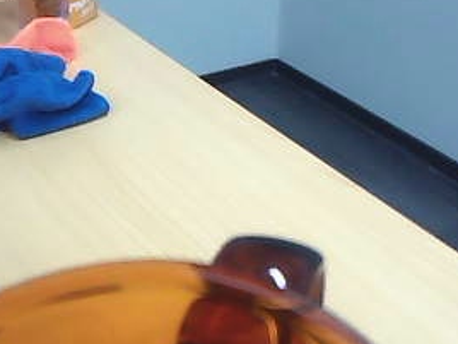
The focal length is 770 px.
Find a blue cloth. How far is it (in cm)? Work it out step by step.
Location: (16, 89)
Opposite edges: (10, 133), (23, 50)
Size in pixels = √((23 - 10)² + (133 - 50)²) = 84 px
Actual size ≈ 8.4 cm
Distance from the camera = focal length × actual size / size in pixels = 770 × 8.4 / 84 = 77.0 cm
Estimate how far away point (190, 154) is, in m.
0.751
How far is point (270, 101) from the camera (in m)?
2.582
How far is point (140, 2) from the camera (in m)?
2.336
